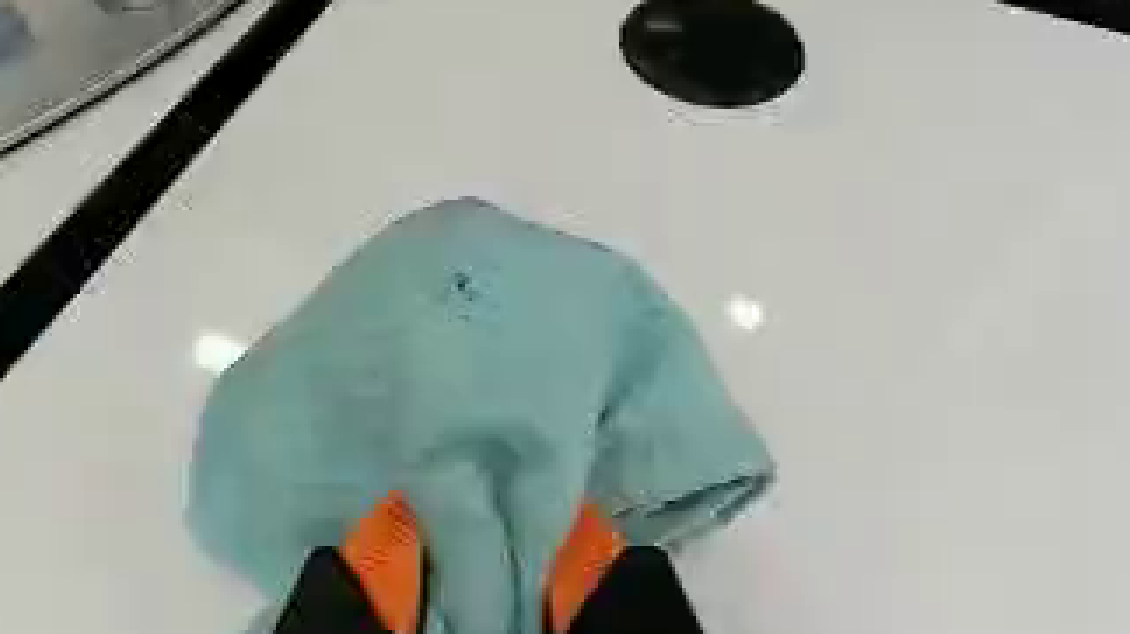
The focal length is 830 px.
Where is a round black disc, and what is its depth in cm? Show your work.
Location: (697, 43)
Edge pixels: (624, 49), (802, 49)
Span in pixels = 802 − 624 = 178 px
Real span ≈ 8.6 cm
Depth = focal length × real span ÷ span in pixels = 830 × 8.6 ÷ 178 = 40.1 cm
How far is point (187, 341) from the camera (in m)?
0.307
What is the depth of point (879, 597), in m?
0.259
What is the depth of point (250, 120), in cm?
36.9
